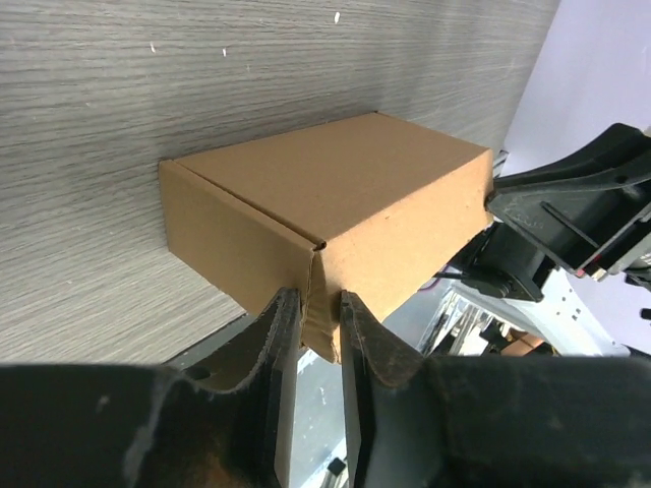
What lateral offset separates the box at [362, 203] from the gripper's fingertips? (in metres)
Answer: 0.018 metres right
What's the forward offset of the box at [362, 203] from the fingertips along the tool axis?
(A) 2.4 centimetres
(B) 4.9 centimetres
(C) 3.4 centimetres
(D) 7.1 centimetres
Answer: C
